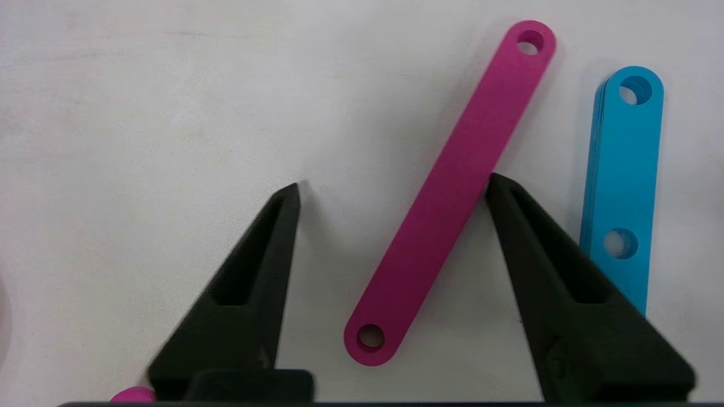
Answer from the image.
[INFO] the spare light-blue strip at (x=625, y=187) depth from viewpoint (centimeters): 11.5
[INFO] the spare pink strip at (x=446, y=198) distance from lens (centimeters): 11.9
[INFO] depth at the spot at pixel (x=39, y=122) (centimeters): 14.5
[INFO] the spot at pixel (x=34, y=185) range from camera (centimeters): 14.1
